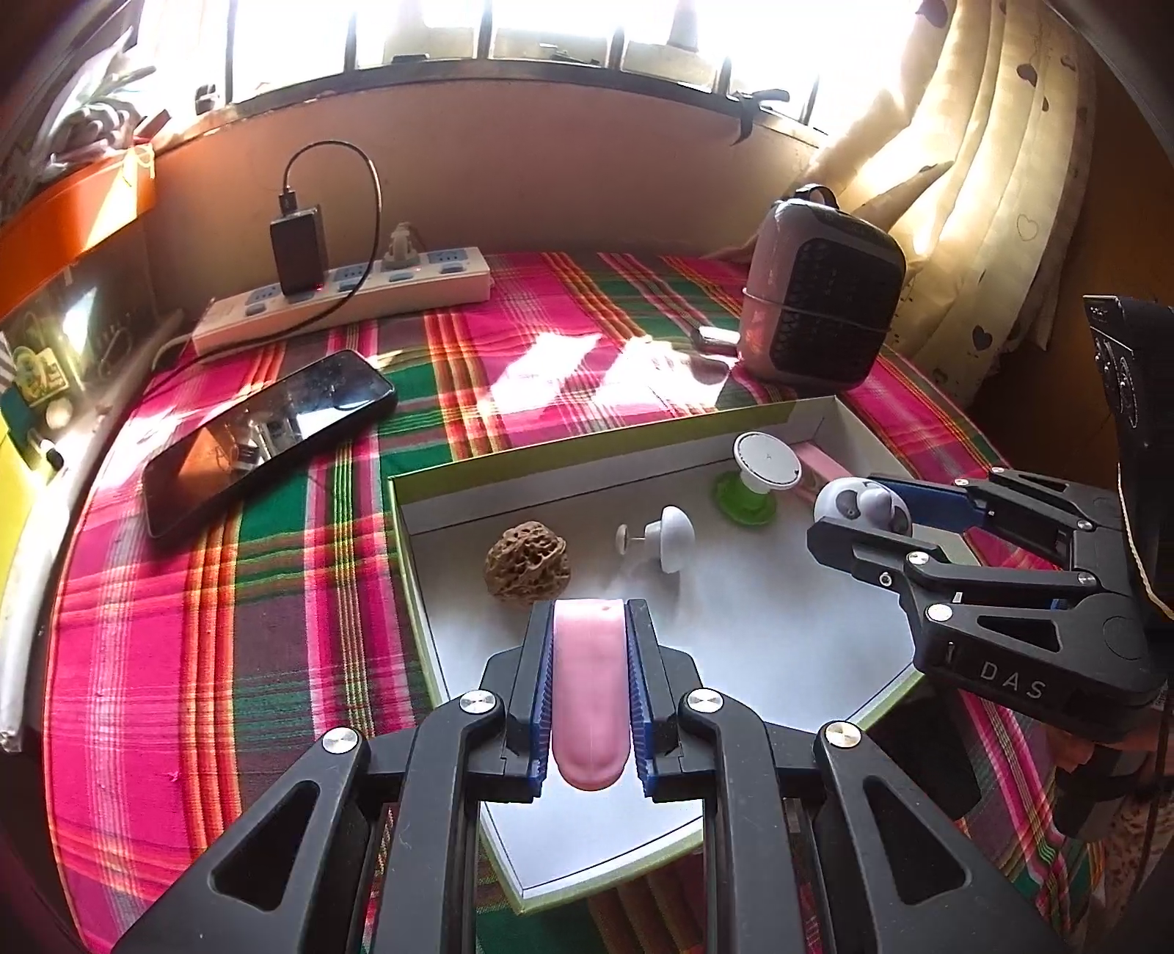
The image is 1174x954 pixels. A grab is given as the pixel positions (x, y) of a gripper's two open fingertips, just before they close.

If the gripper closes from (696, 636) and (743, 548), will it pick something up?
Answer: No

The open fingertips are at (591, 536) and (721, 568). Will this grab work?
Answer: No

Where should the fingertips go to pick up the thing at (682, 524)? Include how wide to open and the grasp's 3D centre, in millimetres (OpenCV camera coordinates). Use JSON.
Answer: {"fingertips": [[635, 500], [693, 617]], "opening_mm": 60, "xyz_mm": [31, 23, 182]}

